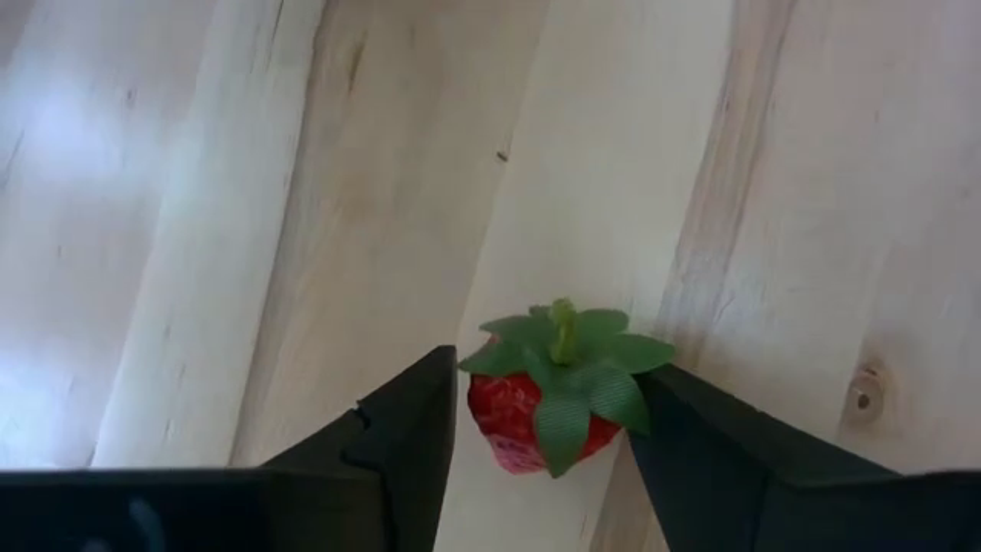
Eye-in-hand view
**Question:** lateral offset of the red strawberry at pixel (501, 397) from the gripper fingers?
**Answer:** left 0.3 inches

